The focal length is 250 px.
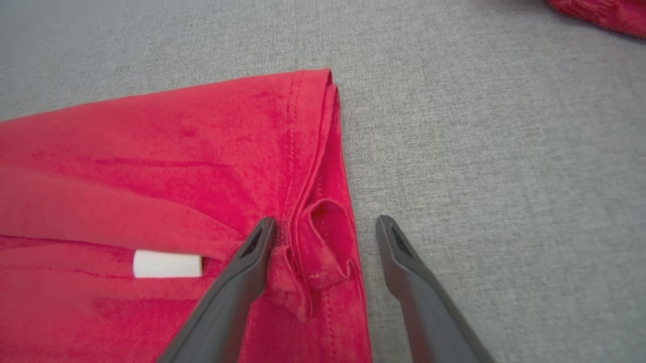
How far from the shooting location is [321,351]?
0.088 metres

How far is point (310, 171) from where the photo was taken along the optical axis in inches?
3.98

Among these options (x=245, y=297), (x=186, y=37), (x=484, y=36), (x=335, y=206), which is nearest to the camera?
(x=245, y=297)

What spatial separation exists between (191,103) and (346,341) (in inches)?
4.98

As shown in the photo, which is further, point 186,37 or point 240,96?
point 186,37

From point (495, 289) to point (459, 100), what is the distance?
0.273 ft

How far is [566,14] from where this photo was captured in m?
0.125

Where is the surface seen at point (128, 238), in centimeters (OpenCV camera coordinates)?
(-8.0, 1.5, 10.3)

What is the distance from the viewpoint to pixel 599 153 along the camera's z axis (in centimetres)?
9.9

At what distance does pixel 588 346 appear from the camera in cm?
8.1

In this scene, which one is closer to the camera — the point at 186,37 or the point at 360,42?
the point at 360,42

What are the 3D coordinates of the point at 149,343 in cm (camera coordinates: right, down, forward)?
(-6.8, 5.6, 9.6)

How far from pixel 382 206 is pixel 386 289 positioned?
0.032 m

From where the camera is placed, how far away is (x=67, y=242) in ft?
0.365

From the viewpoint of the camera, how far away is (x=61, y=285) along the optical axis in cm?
10.6

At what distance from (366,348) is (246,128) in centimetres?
10.2

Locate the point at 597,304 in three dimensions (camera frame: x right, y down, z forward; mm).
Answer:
(99, 37, 84)

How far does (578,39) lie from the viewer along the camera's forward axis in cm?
12.0

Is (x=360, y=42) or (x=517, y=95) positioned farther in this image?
(x=360, y=42)

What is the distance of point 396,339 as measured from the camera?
0.293 feet

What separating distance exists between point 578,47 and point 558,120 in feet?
0.167

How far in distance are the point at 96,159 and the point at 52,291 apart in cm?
6.5

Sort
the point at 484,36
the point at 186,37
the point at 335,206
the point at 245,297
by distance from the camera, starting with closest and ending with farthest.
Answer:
1. the point at 245,297
2. the point at 335,206
3. the point at 484,36
4. the point at 186,37
